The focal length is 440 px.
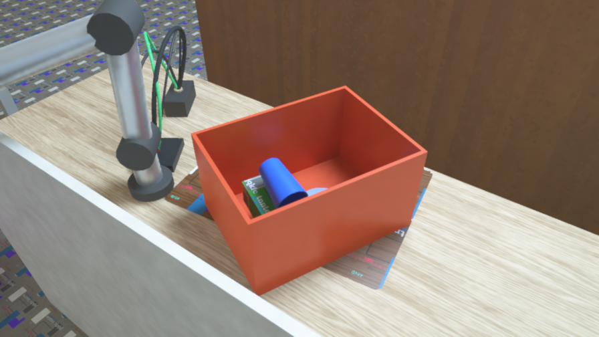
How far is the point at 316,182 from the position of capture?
45.41 inches

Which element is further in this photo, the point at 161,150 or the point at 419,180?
the point at 161,150

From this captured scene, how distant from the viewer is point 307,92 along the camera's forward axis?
69.90 inches

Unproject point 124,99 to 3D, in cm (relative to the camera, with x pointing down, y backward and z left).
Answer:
(-14.5, -93.4, 36.9)

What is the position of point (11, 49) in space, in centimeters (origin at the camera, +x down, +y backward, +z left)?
(-21.7, -80.5, 52.4)

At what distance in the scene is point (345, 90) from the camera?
42.99 inches

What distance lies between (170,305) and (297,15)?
3.715 feet

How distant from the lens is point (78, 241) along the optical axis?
982mm

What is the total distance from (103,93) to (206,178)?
757 millimetres

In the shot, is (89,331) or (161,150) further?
(89,331)

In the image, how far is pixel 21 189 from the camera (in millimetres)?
1031

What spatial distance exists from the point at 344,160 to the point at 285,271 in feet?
1.384

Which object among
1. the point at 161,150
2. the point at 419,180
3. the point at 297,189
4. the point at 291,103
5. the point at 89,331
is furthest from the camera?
the point at 89,331

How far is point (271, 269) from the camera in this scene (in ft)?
2.845

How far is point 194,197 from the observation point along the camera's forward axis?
3.666ft

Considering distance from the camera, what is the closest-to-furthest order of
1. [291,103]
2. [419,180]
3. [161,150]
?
[419,180]
[291,103]
[161,150]

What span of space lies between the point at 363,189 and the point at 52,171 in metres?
0.594

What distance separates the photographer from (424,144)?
1581mm

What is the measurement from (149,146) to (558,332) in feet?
3.041

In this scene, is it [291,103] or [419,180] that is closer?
[419,180]

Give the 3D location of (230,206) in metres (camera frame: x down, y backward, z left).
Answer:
(0.071, -0.831, 0.129)

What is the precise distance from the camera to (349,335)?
2.746 feet

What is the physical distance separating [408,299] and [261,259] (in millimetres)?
313
